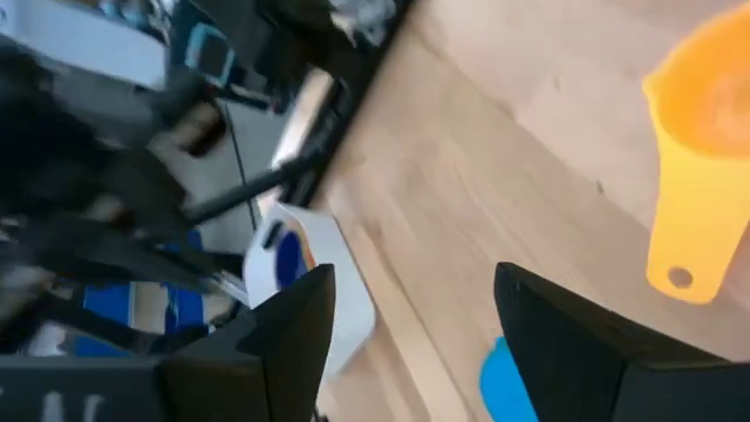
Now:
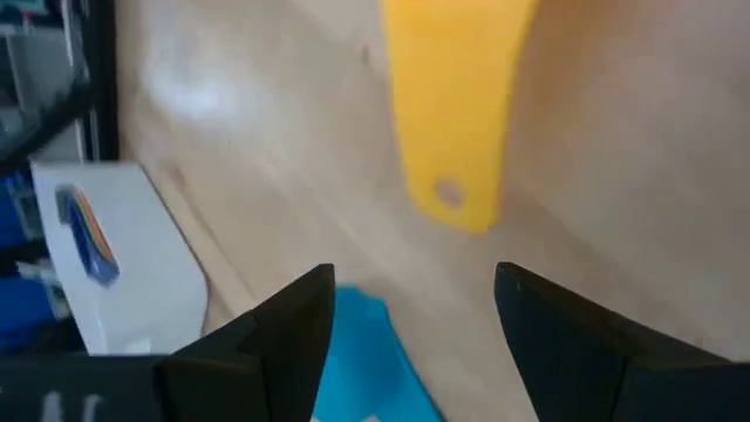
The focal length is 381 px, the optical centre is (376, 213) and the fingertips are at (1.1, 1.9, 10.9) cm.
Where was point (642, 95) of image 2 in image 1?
out of view
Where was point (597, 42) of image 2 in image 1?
out of view
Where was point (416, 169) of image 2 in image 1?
[657, 259]
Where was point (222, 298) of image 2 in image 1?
[390, 337]
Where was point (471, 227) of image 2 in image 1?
[691, 301]
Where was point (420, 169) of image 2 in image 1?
[660, 259]
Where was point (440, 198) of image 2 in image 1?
[670, 281]
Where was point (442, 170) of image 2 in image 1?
[678, 263]
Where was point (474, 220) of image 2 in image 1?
[694, 297]
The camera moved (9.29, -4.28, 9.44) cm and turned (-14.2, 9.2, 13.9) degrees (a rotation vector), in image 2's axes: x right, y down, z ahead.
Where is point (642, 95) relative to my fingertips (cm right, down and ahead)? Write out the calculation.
Match in image 1: out of view, so can't triangulate
Depth by eye ≈ 9.0 cm
Right of the camera = (x - centre x) × depth / focal length = (642 - 376) × 9.0 / 381 = 6.3 cm
Down from the camera = (y - centre y) × depth / focal length = (95 - 213) × 9.0 / 381 = -2.8 cm
From the fingertips = (right, down, depth) - fingertips = (6.3, -2.8, 9.0) - (1.1, 1.9, 10.9) = (5.2, -4.7, -1.9) cm
Would closing now pinch that exact spot? no
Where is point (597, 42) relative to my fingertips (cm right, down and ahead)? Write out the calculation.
Match in image 1: out of view, so can't triangulate
Depth by eye ≈ 9.4 cm
Right of the camera = (x - centre x) × depth / focal length = (597 - 376) × 9.4 / 381 = 5.5 cm
Down from the camera = (y - centre y) × depth / focal length = (42 - 213) × 9.4 / 381 = -4.2 cm
From the fingertips = (right, down, depth) - fingertips = (5.5, -4.2, 9.4) - (1.1, 1.9, 10.9) = (4.4, -6.1, -1.5) cm
Would closing now pinch that exact spot? no
